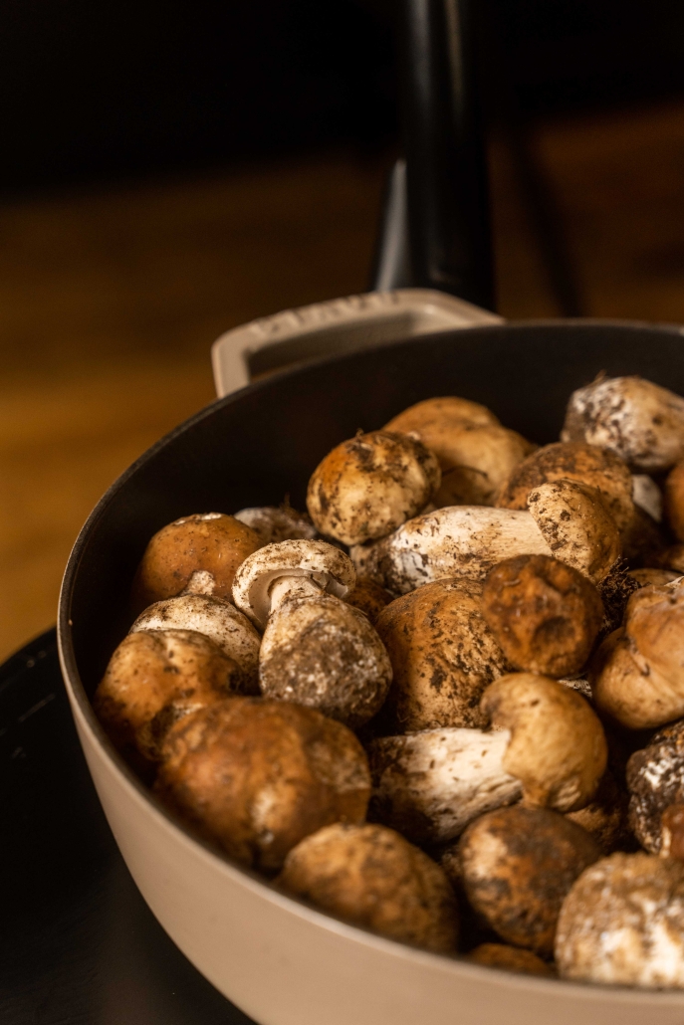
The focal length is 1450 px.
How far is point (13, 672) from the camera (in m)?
0.458
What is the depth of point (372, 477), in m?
0.434
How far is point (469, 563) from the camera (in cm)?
41.2
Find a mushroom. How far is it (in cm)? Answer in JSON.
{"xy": [498, 539], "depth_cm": 41.1}
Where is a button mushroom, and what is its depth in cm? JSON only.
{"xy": [490, 761], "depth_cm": 35.1}
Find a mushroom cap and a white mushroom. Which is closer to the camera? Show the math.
Mushroom cap: pixel (262, 777), depth ≈ 32.0 cm
White mushroom: pixel (313, 630), depth ≈ 35.7 cm
Depths: 32.0 < 35.7
Answer: mushroom cap
